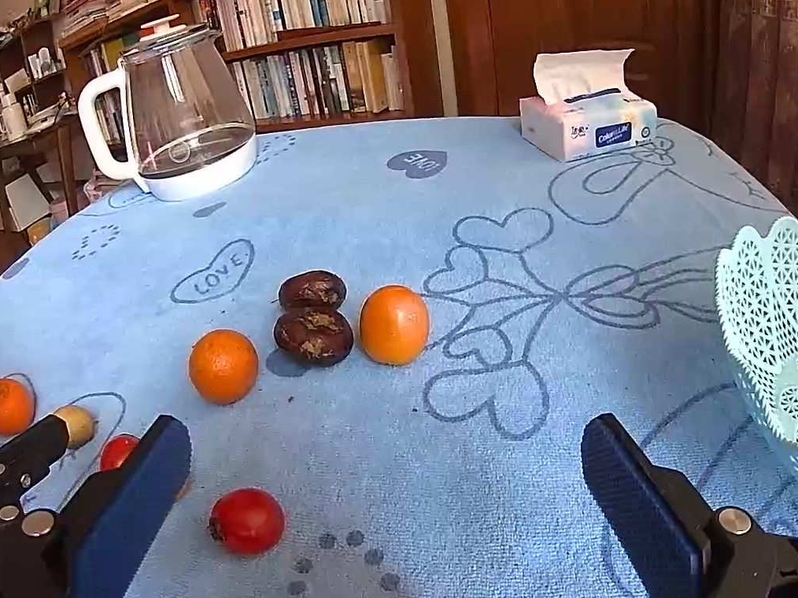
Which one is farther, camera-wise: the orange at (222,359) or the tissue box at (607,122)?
The tissue box is farther.
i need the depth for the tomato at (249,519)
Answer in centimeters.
Close to 16.8cm.
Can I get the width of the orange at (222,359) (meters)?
About 0.037m.
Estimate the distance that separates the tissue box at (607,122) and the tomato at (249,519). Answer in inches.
About 18.1in, straight-line.
